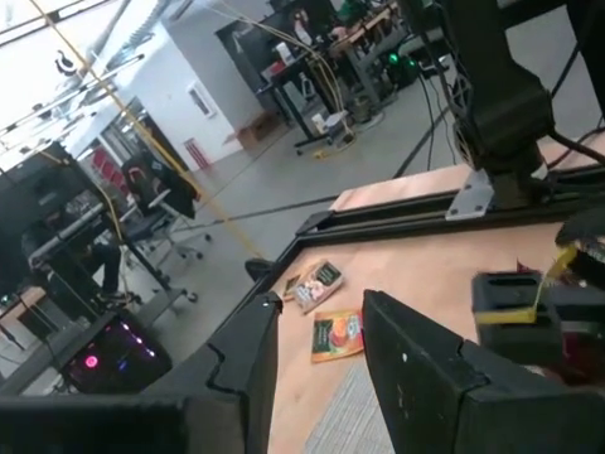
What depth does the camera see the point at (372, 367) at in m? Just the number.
0.10
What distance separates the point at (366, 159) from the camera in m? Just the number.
3.62
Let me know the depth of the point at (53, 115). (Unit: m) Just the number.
4.31
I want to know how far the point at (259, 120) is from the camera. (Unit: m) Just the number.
6.25
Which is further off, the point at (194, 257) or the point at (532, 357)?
point at (194, 257)
